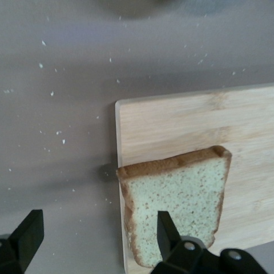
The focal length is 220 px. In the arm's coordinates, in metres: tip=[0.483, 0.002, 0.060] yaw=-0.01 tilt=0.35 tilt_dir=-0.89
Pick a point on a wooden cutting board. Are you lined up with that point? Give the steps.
Wooden cutting board: pixel (252, 149)
Spot straight below the gripper: (90, 173)
Offset right in the picture ≈ 0.179 m
Offset up in the picture ≈ 0.012 m
Picture right, in the arm's axes = (cos(yaw), sin(yaw)) = (cos(-0.01), sin(-0.01)) = (1.000, -0.010)
Picture up, in the arm's axes = (-sin(yaw), cos(yaw)) = (0.010, 1.000)
Move = offset right × picture right + offset up × picture up = 0.179 × (1.000, -0.010) + 0.012 × (0.010, 1.000) = (0.179, 0.010) m
Target = tip + move = (0.483, 0.002) + (0.179, 0.010) = (0.662, 0.012) m
Length of the move = √(0.179² + 0.010²) = 0.179 m
Lined up (within 0.02 m)? 0.179 ≥ 0.02, so no
